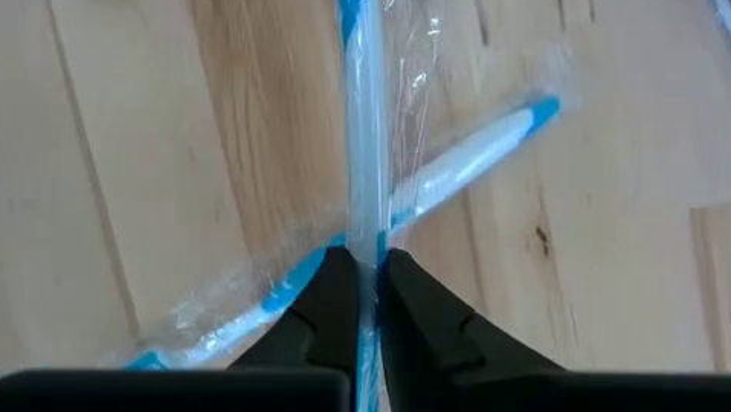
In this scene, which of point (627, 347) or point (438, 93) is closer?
point (438, 93)

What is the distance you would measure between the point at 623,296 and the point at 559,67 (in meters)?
0.085

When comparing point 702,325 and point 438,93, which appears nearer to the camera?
point 438,93

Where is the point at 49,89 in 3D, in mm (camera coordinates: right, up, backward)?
(-104, 39, -152)

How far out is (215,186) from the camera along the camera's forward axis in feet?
0.537

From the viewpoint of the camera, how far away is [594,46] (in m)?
0.170

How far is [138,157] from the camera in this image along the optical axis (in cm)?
15.9

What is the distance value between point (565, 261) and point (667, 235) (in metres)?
0.037

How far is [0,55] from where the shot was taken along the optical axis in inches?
5.84

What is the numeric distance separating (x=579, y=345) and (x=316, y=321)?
0.147m

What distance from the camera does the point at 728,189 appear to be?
0.184 meters

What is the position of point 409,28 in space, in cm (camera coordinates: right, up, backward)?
(1.4, 5.9, -16.2)

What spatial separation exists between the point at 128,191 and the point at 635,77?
0.176 m

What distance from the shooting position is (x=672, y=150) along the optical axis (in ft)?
0.587

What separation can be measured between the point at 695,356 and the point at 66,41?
9.70 inches

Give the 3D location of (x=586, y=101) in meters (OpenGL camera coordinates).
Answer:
(0.074, 0.036, -0.173)

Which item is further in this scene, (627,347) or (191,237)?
(627,347)

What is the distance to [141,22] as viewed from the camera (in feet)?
0.499

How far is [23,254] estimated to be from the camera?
6.30 inches

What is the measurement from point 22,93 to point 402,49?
0.416ft

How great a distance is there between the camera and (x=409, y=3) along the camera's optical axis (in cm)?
16.1
